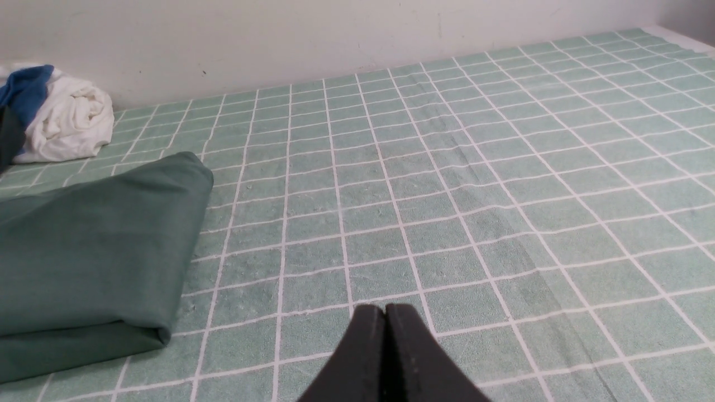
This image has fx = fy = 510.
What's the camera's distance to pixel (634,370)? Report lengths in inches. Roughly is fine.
Roughly 11 inches from the viewpoint.
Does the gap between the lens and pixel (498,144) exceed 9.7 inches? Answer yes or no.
Yes
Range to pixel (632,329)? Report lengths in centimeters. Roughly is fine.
Roughly 29 centimeters.
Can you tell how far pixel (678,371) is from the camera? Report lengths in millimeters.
Estimated at 267 millimeters.
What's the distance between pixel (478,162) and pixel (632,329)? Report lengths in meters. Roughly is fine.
Best guess: 0.22 meters.
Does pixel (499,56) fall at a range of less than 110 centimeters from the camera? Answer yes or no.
Yes
